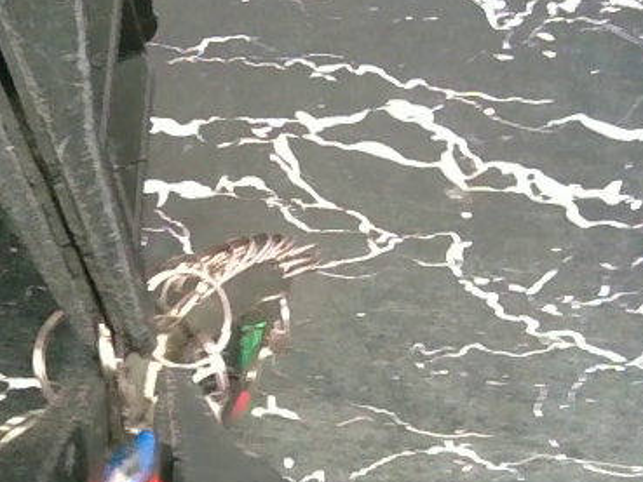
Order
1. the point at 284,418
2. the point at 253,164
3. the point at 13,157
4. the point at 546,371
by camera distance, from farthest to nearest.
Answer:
1. the point at 253,164
2. the point at 546,371
3. the point at 284,418
4. the point at 13,157

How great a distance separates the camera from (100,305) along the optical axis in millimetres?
137

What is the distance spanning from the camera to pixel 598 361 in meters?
0.319

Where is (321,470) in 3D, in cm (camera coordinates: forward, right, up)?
(27.0, -0.1, -8.2)

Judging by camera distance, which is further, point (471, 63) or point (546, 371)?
point (471, 63)

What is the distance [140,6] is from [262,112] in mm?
174

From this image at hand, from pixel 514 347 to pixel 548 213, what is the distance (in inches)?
2.72

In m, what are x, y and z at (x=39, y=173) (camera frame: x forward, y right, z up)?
(0.128, -0.050, 0.012)

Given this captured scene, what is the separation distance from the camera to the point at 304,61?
1.211 ft

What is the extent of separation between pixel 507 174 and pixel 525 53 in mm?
77

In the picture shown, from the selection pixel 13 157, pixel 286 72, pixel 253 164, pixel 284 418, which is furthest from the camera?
pixel 286 72

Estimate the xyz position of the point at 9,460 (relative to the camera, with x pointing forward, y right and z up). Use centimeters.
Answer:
(8.7, -3.9, -2.7)

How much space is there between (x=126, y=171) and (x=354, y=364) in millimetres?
153

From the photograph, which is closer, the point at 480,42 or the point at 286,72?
the point at 286,72

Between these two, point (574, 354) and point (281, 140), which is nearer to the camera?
point (574, 354)

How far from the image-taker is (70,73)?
0.124 metres

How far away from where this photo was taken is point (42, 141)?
127mm

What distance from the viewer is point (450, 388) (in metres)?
0.298

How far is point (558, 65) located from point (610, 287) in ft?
0.401

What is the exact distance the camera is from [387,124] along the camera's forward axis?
1.181ft

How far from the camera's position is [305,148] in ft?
1.126

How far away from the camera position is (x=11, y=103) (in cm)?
12.5

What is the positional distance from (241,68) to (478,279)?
0.470 ft
